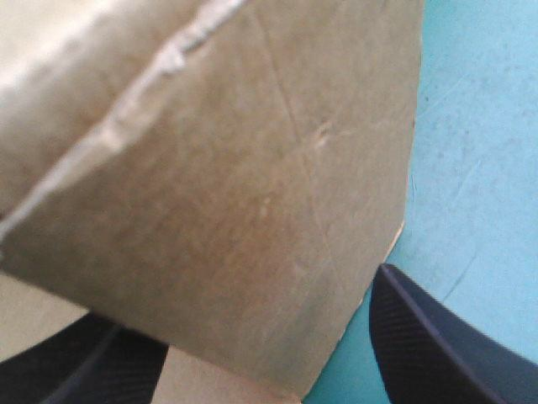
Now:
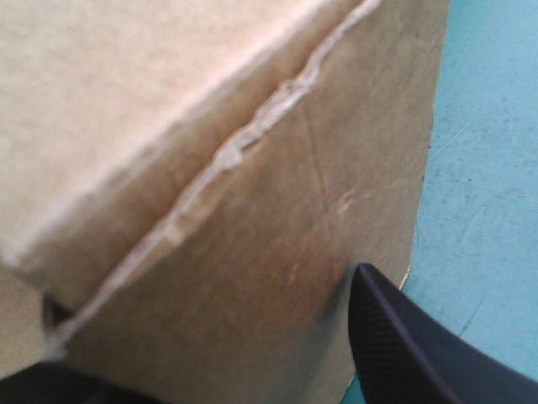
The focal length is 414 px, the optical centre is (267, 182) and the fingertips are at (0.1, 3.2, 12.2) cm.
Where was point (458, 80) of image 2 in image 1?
[458, 27]
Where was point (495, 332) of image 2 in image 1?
[488, 286]
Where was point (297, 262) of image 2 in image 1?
[268, 195]
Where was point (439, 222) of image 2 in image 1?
[434, 177]
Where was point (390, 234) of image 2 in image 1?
[378, 181]
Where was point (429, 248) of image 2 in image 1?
[423, 203]
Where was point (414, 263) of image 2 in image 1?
[408, 218]
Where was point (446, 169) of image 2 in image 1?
[444, 122]
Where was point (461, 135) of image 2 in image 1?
[460, 86]
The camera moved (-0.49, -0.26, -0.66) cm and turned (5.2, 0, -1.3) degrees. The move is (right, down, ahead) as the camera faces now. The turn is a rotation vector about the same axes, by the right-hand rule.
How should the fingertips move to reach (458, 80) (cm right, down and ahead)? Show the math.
Same point in image 1: (458, 27)
Lens distortion: small
With the camera's turn undone = (458, 27) rotated by (-5.2, 0, 1.3) degrees = (456, 73)
Parallax in y = 73 − 80 = -7 px, too small to triangulate
Depth ≈ 27.7 cm
Right of the camera ≈ 12.6 cm
Down from the camera ≈ -6.8 cm
Offset = (right, down, depth) − fingertips = (12.6, -6.8, 27.7) − (0.1, 3.2, 12.2) = (12.5, -10.0, 15.5) cm
Would the fingertips close on that exact spot? no
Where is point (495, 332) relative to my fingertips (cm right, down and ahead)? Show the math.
Same point in image 1: (488, 286)
Lens distortion: small
With the camera's turn undone = (488, 286) rotated by (-5.2, 0, 1.3) degrees = (491, 332)
Parallax in x = 491 − 495 = -4 px, too small to triangulate
Depth ≈ 20.1 cm
Right of the camera ≈ 10.9 cm
Down from the camera ≈ 7.2 cm
Offset = (right, down, depth) − fingertips = (10.9, 7.2, 20.1) − (0.1, 3.2, 12.2) = (10.8, 4.0, 7.9) cm
Would the fingertips close on that exact spot? no
